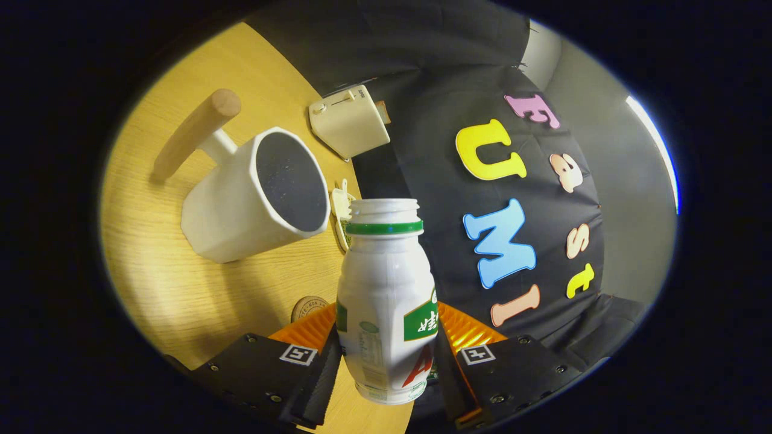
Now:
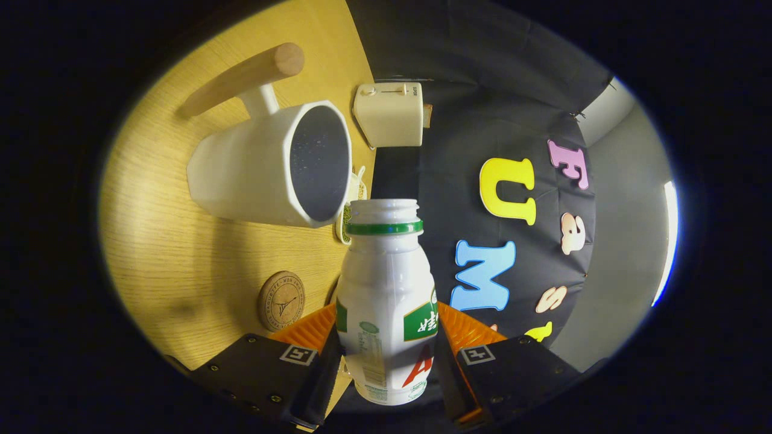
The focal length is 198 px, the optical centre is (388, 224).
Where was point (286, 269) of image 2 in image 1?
[307, 295]
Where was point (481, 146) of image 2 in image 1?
[446, 122]
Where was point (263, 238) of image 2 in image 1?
[275, 271]
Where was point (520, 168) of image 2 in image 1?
[490, 129]
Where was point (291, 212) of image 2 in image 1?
[280, 231]
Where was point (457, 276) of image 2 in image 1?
[476, 250]
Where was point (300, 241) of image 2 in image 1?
[311, 265]
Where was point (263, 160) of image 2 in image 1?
[239, 193]
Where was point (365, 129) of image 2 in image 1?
[332, 145]
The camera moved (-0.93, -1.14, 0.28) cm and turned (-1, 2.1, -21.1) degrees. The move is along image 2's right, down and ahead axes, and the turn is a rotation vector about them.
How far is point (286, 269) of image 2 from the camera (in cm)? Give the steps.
Match in image 1: (307, 295)
Lens distortion: too large to triangulate
Depth by eye ~ 21.8 cm
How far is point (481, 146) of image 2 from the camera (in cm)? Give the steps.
Match in image 1: (446, 122)
Lens distortion: too large to triangulate
Depth by eye ~ 65.2 cm
